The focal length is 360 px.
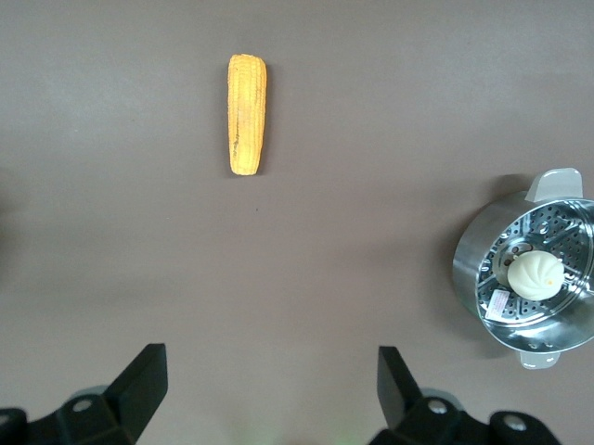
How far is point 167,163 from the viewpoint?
1.703 ft

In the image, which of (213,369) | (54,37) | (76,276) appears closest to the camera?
(54,37)

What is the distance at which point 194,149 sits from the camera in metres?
0.52

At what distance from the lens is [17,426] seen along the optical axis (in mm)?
96

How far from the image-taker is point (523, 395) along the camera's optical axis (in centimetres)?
65.4

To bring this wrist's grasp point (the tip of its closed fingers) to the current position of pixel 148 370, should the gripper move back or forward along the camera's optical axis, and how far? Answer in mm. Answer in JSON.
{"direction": "back", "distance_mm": 32}

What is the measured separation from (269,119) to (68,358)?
0.52 m

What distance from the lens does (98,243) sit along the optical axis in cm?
54.6

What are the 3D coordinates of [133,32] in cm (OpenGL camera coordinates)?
(-22.1, 25.4, -47.3)

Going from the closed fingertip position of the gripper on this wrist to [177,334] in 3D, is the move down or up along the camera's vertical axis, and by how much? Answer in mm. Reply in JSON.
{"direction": "down", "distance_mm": 123}

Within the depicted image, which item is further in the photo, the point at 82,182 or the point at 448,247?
the point at 448,247

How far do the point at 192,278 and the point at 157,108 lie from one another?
25.9cm

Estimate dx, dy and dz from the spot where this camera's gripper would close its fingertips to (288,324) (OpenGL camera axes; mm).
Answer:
(-8, -106, -431)

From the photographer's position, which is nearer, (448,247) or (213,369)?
(448,247)

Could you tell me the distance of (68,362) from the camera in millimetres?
597

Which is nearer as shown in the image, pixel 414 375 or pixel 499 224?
pixel 499 224

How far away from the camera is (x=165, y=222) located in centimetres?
54.2

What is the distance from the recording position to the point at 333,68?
49.5cm

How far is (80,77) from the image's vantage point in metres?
0.48

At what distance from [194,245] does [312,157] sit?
0.736 feet

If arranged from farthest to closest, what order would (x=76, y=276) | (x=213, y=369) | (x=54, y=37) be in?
(x=213, y=369) → (x=76, y=276) → (x=54, y=37)

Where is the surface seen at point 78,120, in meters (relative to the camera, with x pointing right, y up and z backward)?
(-0.309, 0.146, -0.498)

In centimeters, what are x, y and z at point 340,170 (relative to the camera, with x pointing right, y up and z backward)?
(6.0, 8.0, -53.3)

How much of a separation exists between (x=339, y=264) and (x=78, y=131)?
42.9 centimetres

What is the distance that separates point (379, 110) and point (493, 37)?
0.18m

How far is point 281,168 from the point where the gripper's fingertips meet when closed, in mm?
391

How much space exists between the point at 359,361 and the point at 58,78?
0.63 meters
